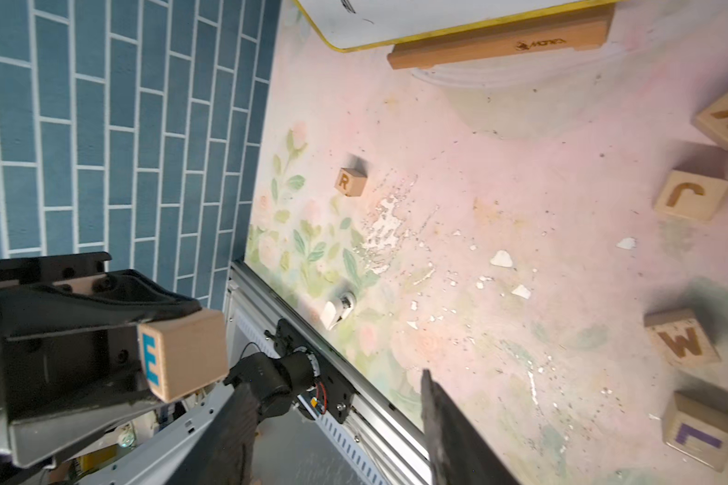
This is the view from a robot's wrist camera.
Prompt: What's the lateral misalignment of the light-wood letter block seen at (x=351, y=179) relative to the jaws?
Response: Right by 3 cm.

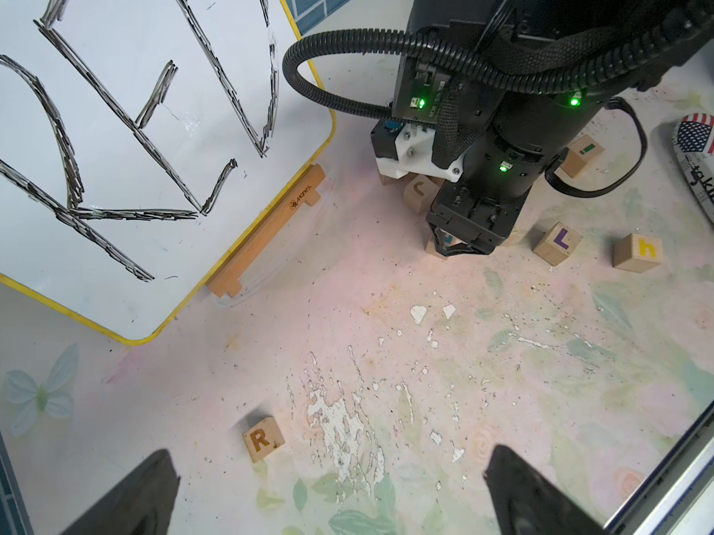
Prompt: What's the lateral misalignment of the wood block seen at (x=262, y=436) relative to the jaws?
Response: Left by 7 cm.

